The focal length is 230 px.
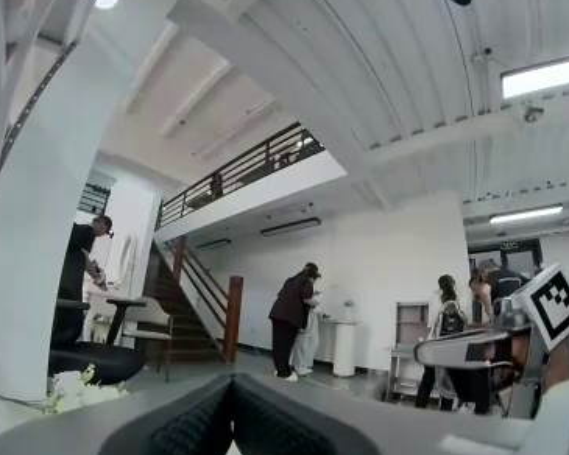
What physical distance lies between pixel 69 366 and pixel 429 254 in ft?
12.411

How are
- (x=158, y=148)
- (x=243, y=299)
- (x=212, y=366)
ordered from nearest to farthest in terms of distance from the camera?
(x=212, y=366) → (x=243, y=299) → (x=158, y=148)

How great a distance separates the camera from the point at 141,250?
225.0 cm

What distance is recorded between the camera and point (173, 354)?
8.094 feet

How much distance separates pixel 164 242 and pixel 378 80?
5198 millimetres

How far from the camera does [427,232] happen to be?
319.9 centimetres

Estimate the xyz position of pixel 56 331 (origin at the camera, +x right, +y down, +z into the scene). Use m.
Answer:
(-1.137, 0.506, 0.765)

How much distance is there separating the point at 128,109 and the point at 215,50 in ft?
19.424

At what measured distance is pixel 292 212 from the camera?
4207 mm

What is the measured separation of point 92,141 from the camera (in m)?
0.489

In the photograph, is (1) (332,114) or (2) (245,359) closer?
(1) (332,114)

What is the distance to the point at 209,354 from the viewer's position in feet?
9.455

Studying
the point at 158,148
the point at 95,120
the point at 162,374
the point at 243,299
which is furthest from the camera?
the point at 158,148

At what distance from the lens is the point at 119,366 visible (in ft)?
2.319

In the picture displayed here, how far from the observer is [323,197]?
3706 mm

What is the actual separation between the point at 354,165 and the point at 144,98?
5.726 metres

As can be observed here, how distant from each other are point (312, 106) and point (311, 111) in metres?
0.049

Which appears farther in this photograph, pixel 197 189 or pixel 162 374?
pixel 197 189

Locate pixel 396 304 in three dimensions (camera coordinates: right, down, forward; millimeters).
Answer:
(1547, 994, 3027)

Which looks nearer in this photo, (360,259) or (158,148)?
(360,259)

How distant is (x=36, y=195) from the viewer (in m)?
0.356

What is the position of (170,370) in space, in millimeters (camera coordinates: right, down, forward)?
(-1226, 1596, 2108)

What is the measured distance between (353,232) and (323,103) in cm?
224.3
